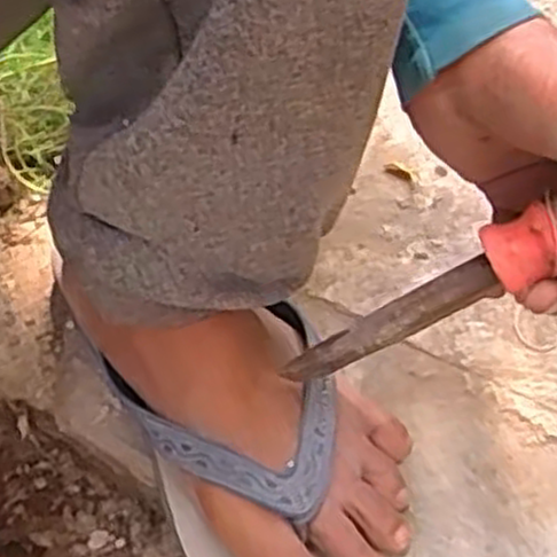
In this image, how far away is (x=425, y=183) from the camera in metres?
0.536

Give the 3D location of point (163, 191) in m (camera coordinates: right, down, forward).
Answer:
(-0.039, -0.030, 0.298)

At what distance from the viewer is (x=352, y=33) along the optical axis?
0.857 ft

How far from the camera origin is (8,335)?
481mm

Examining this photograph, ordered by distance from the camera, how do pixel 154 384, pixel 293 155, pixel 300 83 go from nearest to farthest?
1. pixel 300 83
2. pixel 293 155
3. pixel 154 384

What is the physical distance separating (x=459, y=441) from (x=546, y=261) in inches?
5.18

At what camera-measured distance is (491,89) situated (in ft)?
1.042

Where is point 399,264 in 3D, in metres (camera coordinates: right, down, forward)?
(0.070, -0.009, 0.500)

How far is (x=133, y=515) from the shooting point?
493 mm

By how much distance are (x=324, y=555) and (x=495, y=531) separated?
0.281 feet

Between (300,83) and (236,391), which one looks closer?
(300,83)

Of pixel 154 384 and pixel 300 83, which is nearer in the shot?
pixel 300 83

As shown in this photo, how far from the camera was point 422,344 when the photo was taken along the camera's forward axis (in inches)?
18.49

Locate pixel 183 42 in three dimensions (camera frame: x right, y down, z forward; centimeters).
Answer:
(-3.2, -8.1, 29.5)

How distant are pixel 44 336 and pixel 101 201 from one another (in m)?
0.190

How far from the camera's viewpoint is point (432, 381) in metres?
0.453

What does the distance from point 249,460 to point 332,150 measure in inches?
5.60

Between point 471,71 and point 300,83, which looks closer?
point 300,83

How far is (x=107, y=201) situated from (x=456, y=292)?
0.471ft

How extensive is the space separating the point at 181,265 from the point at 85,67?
8.8 cm

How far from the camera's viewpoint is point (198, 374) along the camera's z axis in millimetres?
379

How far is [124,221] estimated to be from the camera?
313 millimetres

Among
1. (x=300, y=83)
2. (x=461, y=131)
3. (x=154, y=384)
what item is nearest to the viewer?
(x=300, y=83)
